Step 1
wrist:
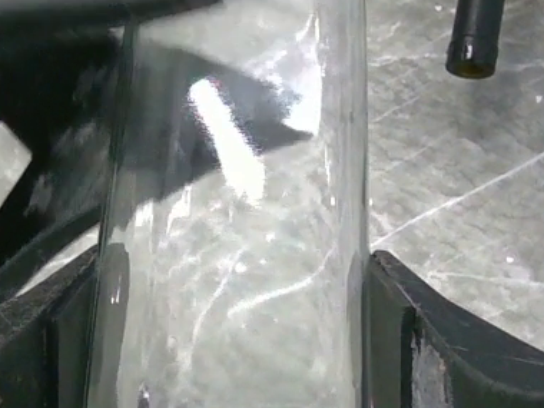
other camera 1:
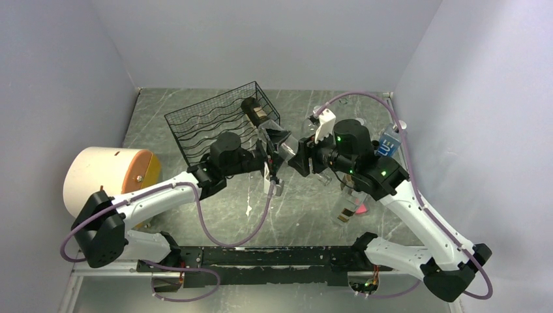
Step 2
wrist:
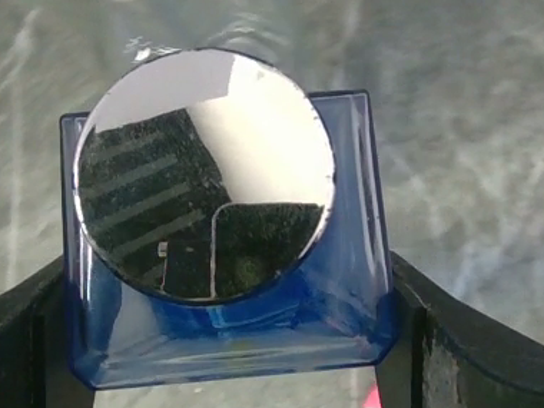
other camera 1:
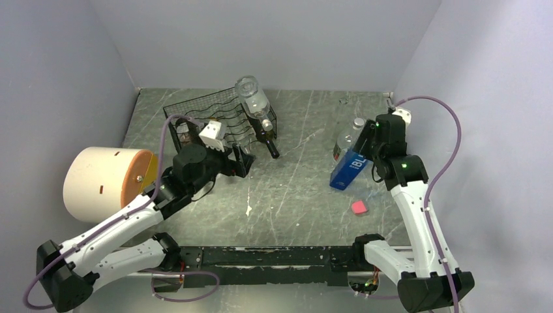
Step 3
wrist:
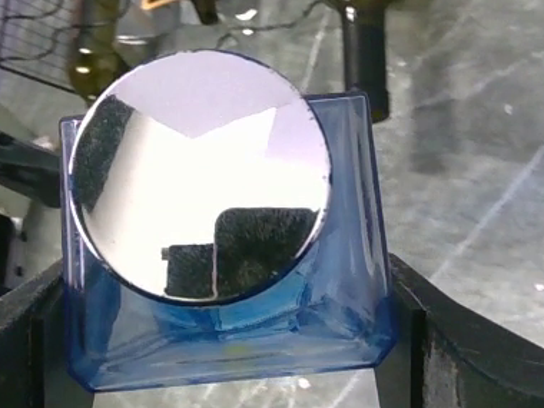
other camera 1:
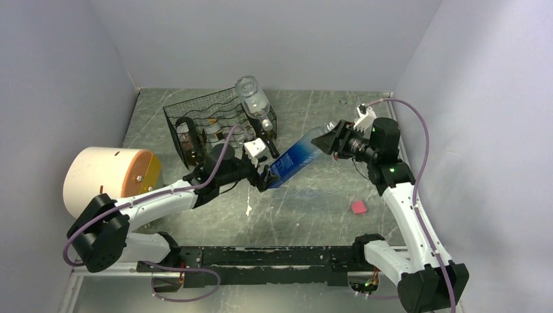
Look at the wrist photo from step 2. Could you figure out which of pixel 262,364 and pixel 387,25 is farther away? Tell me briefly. Pixel 387,25, by depth.
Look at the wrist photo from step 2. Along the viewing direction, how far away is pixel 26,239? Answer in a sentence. The depth is 41 centimetres.
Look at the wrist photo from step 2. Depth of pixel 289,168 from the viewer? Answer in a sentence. Its depth is about 10 centimetres.
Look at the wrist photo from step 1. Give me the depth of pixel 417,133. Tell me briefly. Estimated at 42 centimetres.
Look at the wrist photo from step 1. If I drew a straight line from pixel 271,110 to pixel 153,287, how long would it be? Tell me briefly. About 5 centimetres, straight-line.
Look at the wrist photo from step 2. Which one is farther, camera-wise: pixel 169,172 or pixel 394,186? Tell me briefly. Pixel 394,186, I'd say.
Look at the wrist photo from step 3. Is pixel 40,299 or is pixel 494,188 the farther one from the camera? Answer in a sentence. My answer is pixel 494,188.
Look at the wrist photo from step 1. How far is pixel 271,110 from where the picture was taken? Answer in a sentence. Its depth is about 15 centimetres.
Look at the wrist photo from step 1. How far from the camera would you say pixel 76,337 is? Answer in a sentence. It's about 11 centimetres away.
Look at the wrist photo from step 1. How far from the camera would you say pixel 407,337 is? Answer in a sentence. That's 9 centimetres.
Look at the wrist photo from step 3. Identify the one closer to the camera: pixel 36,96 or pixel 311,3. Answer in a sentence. Pixel 311,3 sits closer.
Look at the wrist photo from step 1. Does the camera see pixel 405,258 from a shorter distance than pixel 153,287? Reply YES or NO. NO.
